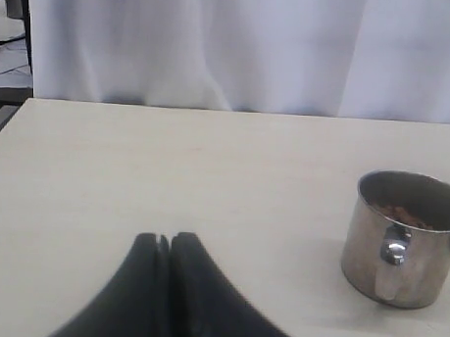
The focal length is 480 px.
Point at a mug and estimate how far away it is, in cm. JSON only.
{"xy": [386, 241], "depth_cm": 34.2}
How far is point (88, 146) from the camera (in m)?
0.588
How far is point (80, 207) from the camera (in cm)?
47.6
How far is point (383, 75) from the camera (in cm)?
65.8
